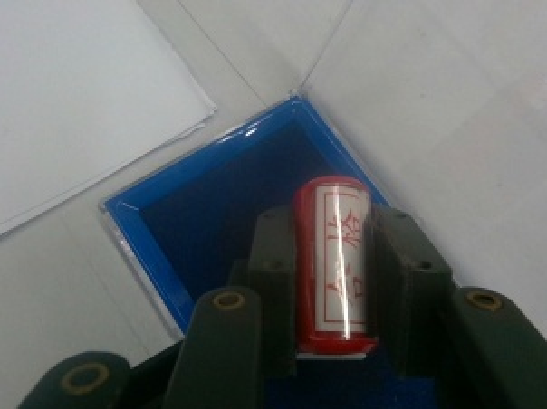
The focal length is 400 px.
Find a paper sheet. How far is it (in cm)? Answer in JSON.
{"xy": [55, 87], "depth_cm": 16.0}
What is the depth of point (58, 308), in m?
0.13
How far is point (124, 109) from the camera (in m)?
0.16
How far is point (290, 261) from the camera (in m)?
0.08
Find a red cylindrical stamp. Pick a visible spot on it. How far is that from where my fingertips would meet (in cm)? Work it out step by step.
Where the fingertips would meet: pixel (327, 239), depth ≈ 11.2 cm
Red cylindrical stamp: pixel (332, 201), depth ≈ 9.4 cm
Ahead = object depth - fingertip depth = 9.4 - 11.2 = -1.8 cm
Right of the fingertips ≈ 0.0 cm
Down from the fingertips ≈ -1.0 cm
Total distance = sqrt(ahead^2 + right^2 + down^2) = sqrt((-1.8)^2 + 0.0^2 + (-1.0)^2) = 2.1 cm
